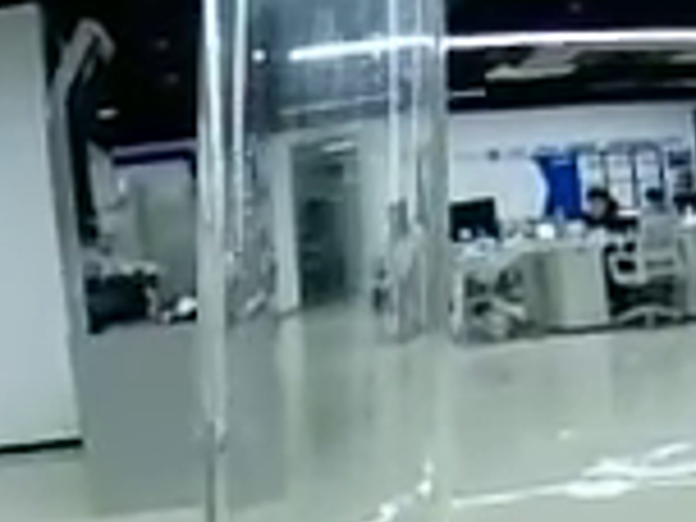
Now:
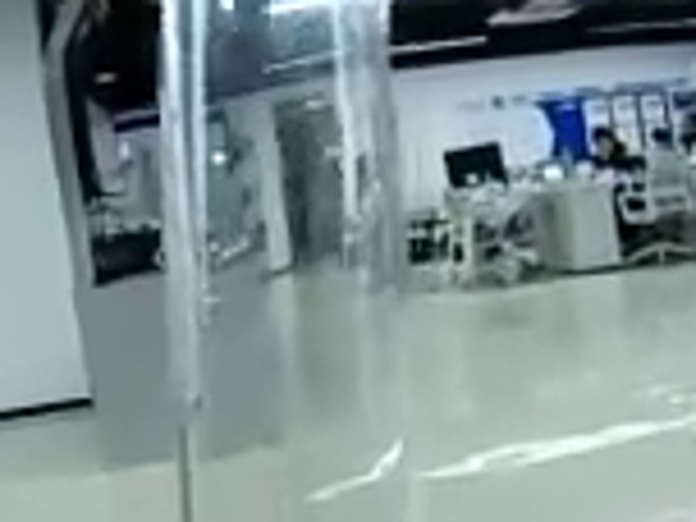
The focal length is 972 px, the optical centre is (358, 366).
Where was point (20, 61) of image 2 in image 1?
[24, 98]
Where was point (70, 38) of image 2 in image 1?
[75, 78]
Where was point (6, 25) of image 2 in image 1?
[13, 61]
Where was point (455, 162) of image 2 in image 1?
[453, 214]
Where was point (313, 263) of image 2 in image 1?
moved
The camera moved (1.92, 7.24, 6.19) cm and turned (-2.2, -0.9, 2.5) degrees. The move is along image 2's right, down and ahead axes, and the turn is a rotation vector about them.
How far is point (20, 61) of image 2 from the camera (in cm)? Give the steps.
Match in image 1: (24, 98)
Lens distortion: too large to triangulate
Estimated depth ≈ 449.8 cm
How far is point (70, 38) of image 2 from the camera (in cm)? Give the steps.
Match in image 1: (75, 78)
Lens distortion: too large to triangulate
Estimated depth ≈ 474.2 cm
